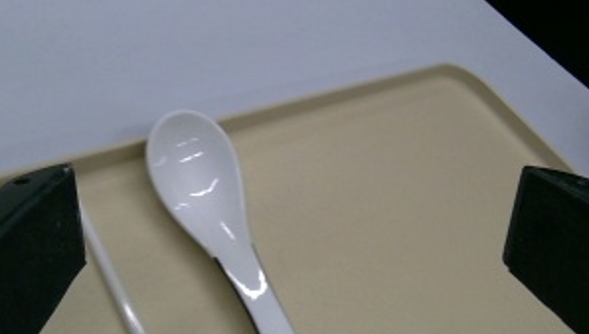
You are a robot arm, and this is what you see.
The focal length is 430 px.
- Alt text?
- A glossy white spoon and a thin white rod on a beige tray, seen between two dark gripper fingers.
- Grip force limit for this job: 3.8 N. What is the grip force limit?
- The grip force limit is 3.8 N.
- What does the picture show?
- It shows a shiny white spoon beside a thin white rod on a beige tray, which sits on a pale surface.
- For this photo, is the spoon at 216,210 or the point at 370,111 closer to the camera?
- the spoon at 216,210
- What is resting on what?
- The white spoon is resting on the beige tray, with its bowl over the tray's edge.
